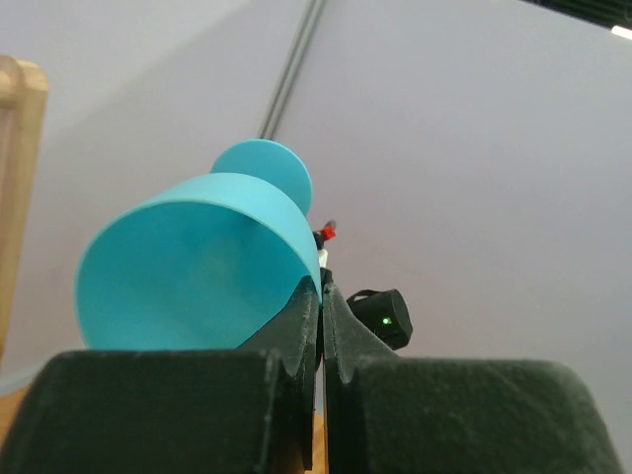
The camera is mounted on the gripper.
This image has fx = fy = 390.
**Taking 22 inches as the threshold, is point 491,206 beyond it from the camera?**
Yes.

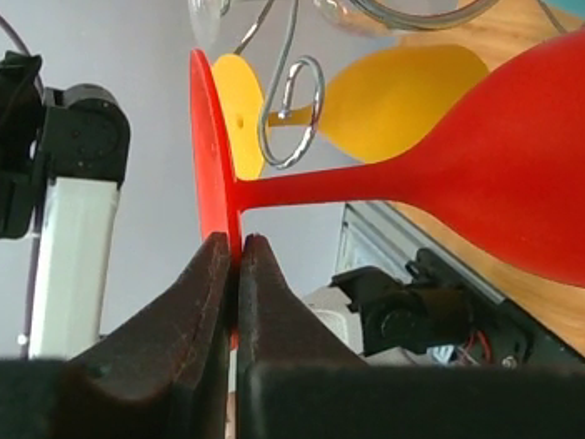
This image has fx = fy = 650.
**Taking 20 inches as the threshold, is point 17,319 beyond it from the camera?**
Yes.

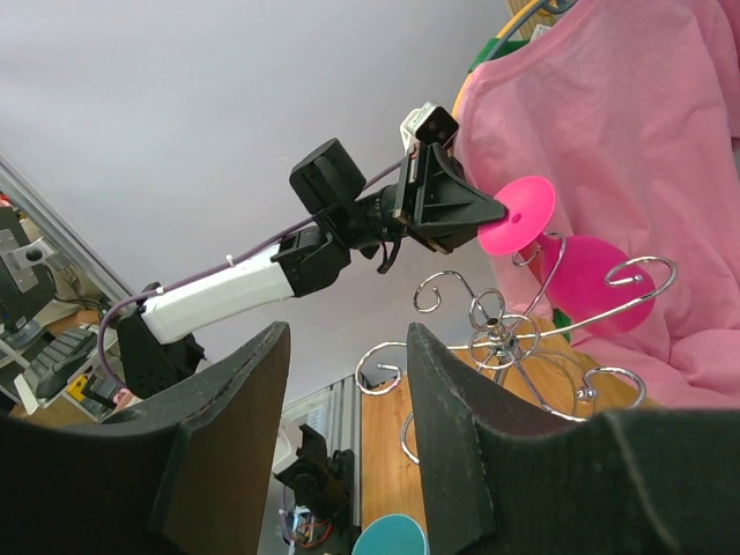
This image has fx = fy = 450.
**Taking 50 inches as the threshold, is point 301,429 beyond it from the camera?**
No.

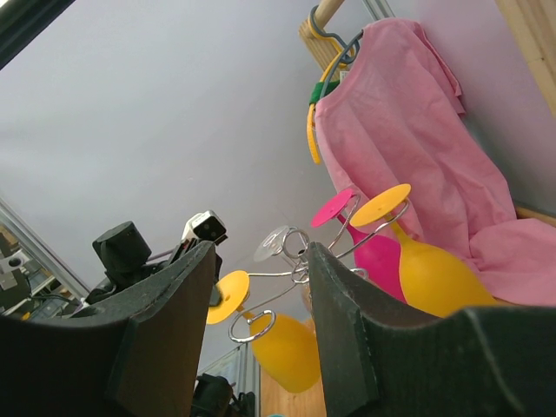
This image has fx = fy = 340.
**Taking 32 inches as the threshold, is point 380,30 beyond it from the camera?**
No.

